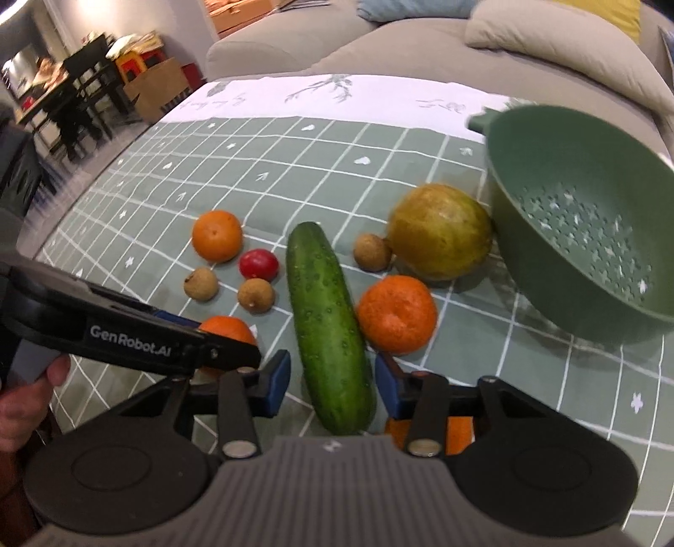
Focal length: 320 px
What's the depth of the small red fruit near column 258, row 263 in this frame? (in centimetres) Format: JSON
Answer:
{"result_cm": 23.2}
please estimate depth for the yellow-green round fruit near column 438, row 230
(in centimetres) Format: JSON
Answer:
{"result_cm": 17.0}
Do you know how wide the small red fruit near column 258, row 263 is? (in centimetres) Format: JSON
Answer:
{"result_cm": 2.3}
